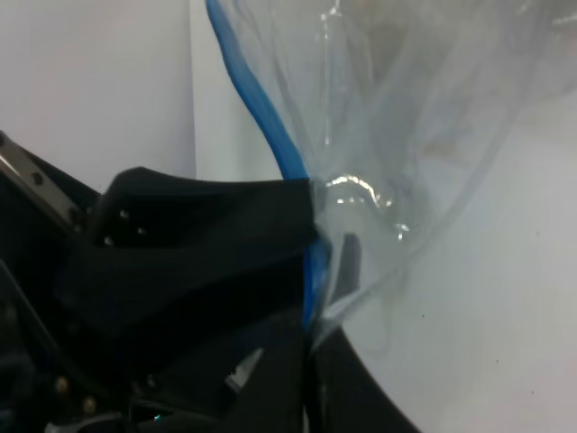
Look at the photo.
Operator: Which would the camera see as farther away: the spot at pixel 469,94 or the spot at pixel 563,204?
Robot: The spot at pixel 469,94.
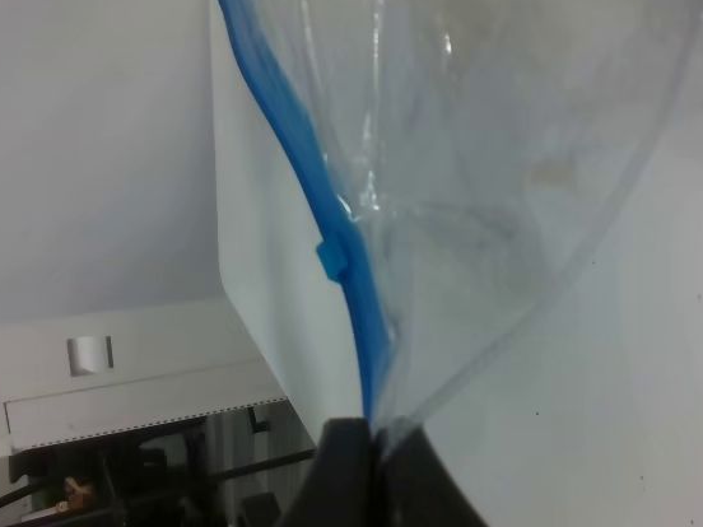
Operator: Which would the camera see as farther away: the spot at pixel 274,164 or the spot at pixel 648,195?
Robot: The spot at pixel 274,164.
